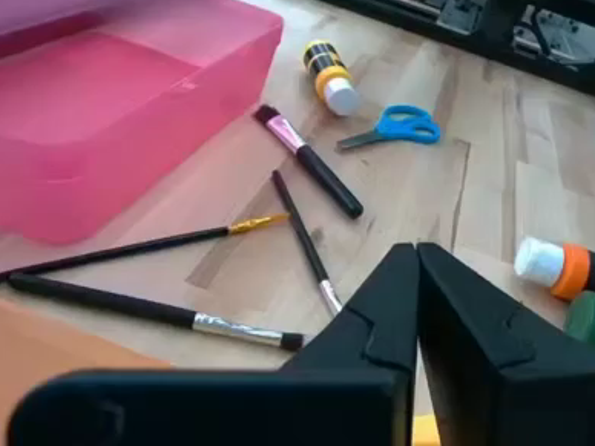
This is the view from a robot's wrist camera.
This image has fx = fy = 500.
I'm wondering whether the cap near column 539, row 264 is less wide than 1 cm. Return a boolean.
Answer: False
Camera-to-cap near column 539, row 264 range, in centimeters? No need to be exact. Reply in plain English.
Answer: I'd say 30 cm.
